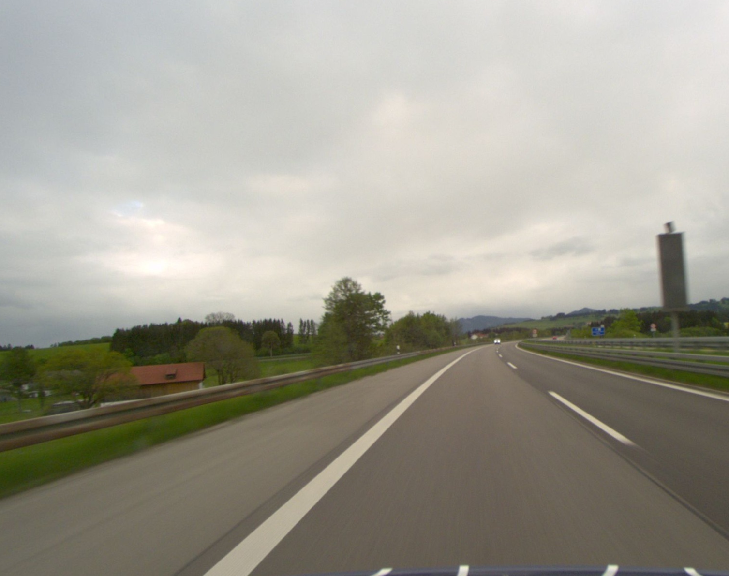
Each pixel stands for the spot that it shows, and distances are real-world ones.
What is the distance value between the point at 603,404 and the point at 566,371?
11275 millimetres

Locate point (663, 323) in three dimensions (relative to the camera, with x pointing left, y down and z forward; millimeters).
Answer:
(-46408, 4984, 60346)

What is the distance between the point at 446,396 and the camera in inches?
496

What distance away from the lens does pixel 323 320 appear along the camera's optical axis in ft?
140

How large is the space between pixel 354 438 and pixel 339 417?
7.93 ft

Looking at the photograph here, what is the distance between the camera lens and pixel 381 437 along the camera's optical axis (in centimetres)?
758

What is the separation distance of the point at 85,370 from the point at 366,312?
66664 mm

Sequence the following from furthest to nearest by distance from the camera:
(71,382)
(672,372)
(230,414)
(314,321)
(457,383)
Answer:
(71,382) > (314,321) > (457,383) > (672,372) > (230,414)

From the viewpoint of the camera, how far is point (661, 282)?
52.3ft

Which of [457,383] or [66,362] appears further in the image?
[66,362]

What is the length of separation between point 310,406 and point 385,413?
9.37 ft

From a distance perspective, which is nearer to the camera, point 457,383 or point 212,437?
point 212,437

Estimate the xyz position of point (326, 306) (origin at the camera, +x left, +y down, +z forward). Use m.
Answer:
(3.20, 1.88, 43.44)

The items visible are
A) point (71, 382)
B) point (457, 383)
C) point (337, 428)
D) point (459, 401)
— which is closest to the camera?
point (337, 428)

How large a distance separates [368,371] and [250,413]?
11.7m

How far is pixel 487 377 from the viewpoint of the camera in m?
18.9

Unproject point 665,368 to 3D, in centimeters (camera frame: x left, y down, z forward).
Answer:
(-1061, 273, 1348)

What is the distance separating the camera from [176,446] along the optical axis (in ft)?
26.8

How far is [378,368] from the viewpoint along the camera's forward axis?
24.6 metres

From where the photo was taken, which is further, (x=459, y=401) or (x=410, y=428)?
(x=459, y=401)

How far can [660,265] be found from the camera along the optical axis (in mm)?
16058

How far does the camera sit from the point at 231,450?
7531 mm

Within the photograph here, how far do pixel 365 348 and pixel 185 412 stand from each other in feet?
125
